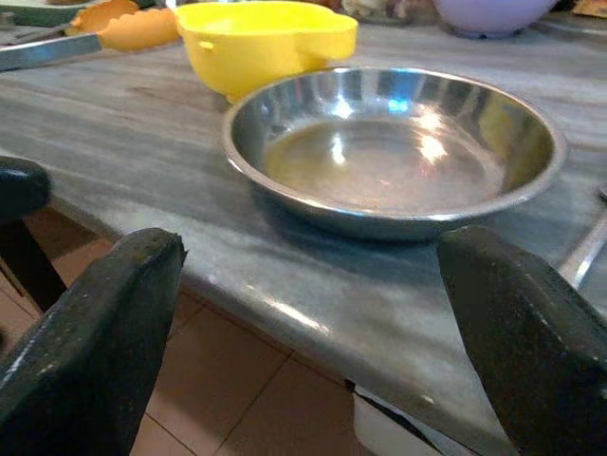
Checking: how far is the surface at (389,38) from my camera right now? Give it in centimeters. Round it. About 41 centimeters.
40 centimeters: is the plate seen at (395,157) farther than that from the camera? No
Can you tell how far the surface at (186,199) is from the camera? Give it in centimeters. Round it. It's 20 centimeters away.
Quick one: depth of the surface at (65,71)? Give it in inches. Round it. I'd say 15 inches.
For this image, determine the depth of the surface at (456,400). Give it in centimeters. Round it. Somewhere near 11 centimeters.
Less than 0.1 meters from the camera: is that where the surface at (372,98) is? No
